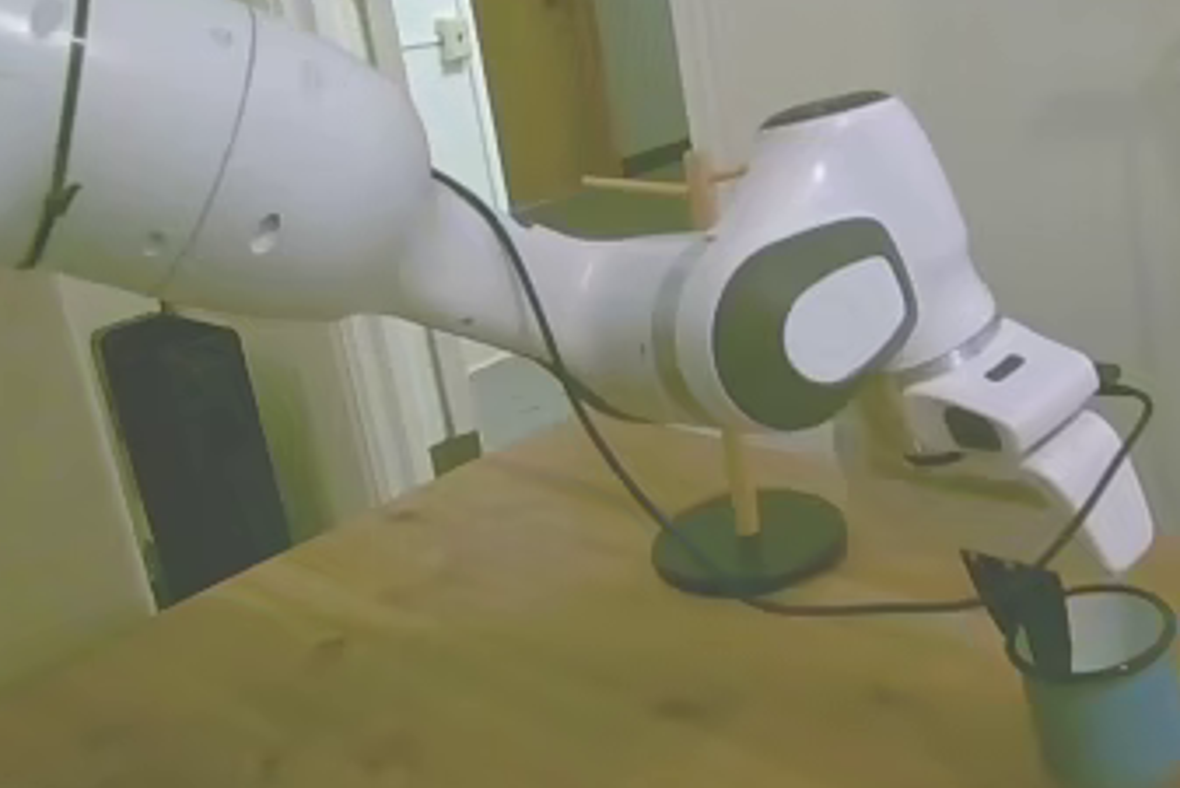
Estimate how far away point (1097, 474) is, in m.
0.646
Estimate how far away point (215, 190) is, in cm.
46.3
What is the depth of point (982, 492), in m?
0.701
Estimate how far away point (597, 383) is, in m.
0.678
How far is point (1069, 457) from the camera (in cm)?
64.3
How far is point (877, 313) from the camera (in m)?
0.618
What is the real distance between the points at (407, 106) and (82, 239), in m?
0.118
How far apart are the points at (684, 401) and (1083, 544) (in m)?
0.202
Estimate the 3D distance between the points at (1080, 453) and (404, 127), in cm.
34.2
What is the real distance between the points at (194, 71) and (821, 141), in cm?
28.2
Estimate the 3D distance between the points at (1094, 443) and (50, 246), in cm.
44.4
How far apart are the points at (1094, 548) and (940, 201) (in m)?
0.179
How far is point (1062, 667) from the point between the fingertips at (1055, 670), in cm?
1.1
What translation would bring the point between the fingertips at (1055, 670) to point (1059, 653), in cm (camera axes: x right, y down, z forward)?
-0.1, -1.4, -1.4
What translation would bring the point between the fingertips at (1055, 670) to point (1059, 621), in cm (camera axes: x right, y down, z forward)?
-0.2, -3.2, -1.9
